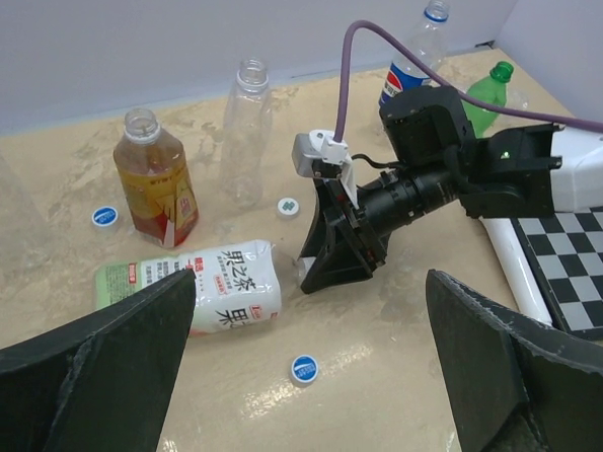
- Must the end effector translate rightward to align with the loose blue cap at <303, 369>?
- No.
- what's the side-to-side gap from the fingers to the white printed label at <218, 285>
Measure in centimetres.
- 10.2 centimetres to the left.
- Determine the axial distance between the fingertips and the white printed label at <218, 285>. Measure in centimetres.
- Roughly 12.6 centimetres.
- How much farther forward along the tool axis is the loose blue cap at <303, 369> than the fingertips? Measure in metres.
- Roughly 0.073 metres.
